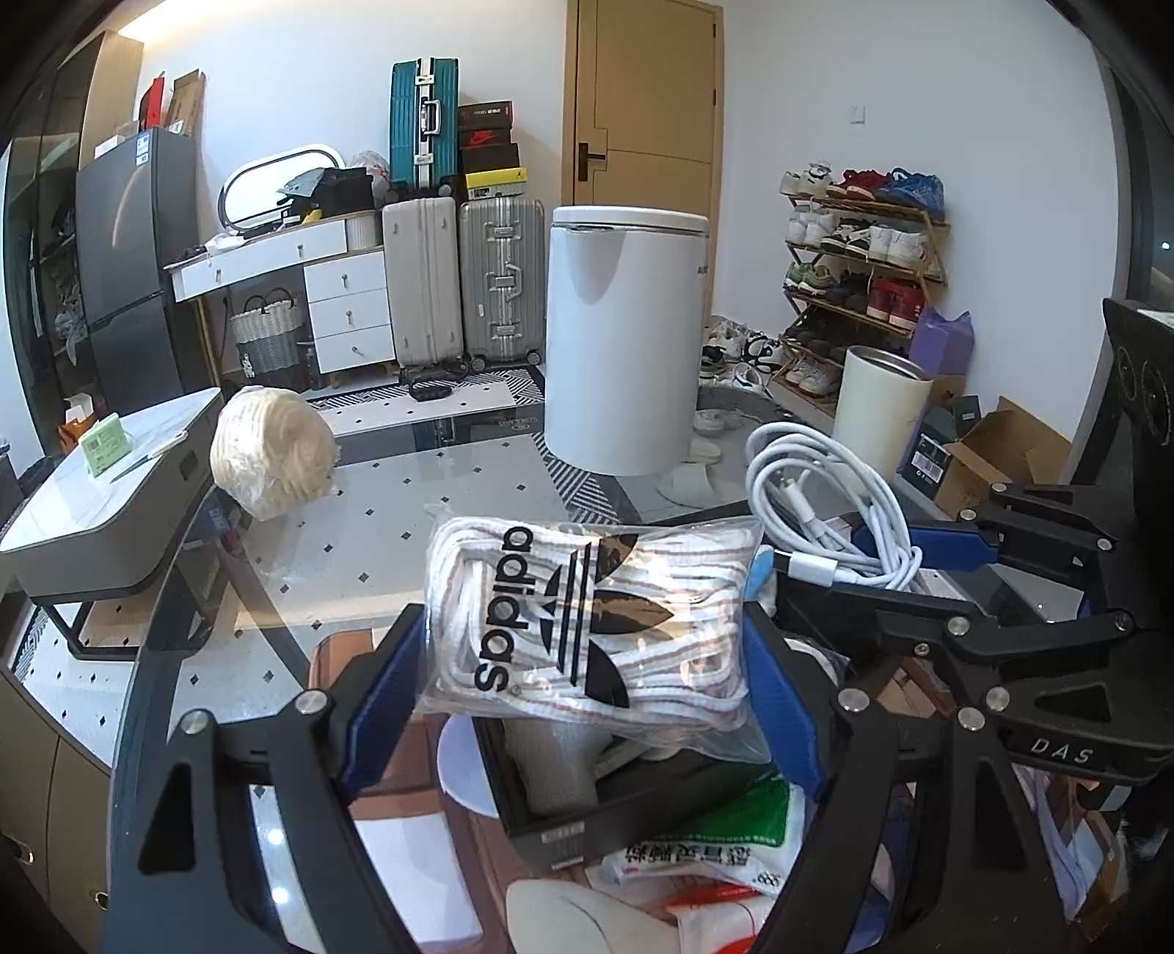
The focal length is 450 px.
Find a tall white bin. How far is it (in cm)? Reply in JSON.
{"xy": [624, 338], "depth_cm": 33.1}
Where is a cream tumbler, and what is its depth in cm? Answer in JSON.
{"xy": [880, 412], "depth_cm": 31.0}
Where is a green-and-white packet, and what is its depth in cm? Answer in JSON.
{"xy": [734, 821], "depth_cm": 13.6}
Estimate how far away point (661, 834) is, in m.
0.14
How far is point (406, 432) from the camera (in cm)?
44.6
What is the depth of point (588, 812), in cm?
9.3
